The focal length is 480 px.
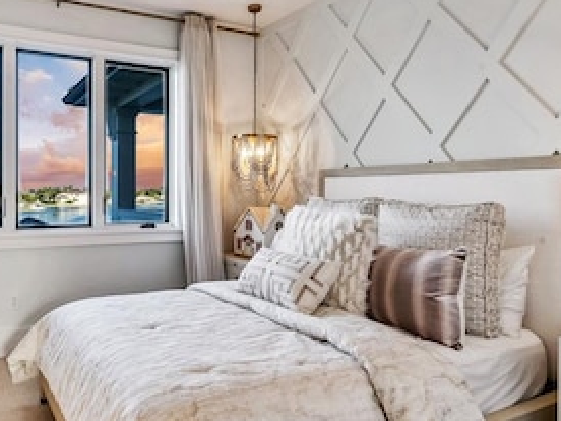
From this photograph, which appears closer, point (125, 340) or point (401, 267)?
point (125, 340)

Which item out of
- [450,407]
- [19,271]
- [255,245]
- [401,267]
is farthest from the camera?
[255,245]

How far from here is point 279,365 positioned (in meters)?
1.66

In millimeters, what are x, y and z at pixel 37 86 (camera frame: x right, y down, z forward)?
(-1910, -971, 3408)

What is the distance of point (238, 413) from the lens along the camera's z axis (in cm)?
140

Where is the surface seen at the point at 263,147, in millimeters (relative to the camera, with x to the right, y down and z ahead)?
(-191, -508, 3869)

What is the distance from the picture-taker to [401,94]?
318 cm

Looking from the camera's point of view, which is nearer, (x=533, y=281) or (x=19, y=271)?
(x=533, y=281)

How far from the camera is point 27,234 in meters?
3.27

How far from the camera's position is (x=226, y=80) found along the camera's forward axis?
4.23 metres

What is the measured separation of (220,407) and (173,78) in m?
3.22

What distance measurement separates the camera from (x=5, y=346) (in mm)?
3192

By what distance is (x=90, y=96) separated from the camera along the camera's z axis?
361 centimetres

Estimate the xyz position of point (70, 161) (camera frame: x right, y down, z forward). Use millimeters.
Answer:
(-1711, -394, 3582)

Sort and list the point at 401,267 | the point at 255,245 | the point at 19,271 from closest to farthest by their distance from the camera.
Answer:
the point at 401,267
the point at 19,271
the point at 255,245

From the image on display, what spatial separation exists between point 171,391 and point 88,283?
2477mm

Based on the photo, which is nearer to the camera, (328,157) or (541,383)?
(541,383)

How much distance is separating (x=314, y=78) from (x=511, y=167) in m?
1.65

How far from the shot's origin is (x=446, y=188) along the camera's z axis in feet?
9.49

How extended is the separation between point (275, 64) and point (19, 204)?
2431mm

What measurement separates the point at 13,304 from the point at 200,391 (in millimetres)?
2496

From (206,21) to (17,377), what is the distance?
3056mm

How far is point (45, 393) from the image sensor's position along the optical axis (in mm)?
2339
